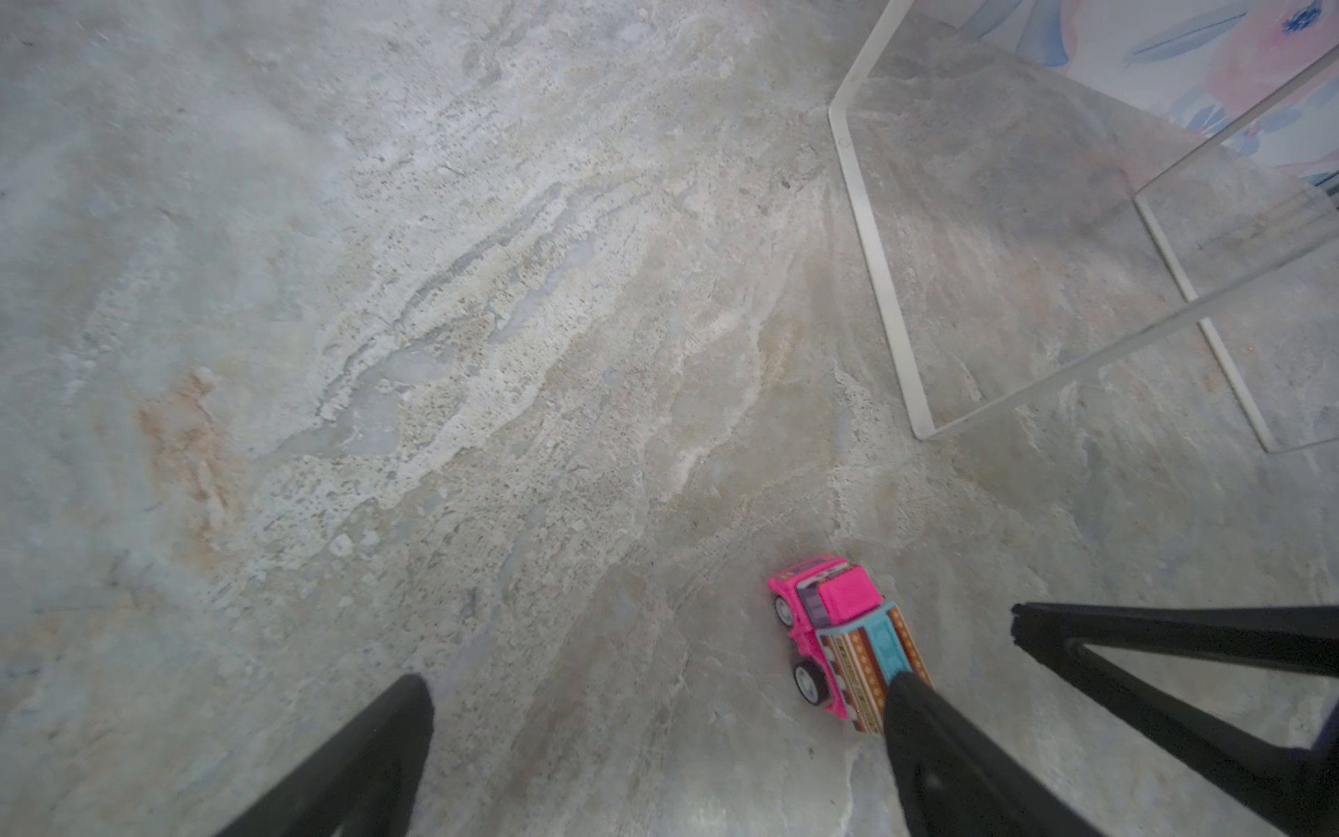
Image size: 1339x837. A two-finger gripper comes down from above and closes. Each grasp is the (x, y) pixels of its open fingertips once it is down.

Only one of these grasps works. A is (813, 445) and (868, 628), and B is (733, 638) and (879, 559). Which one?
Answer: B

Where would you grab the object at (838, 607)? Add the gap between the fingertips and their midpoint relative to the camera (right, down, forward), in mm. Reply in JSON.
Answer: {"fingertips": [[794, 504], [870, 787]], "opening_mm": 88, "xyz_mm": [59, 68, 166]}

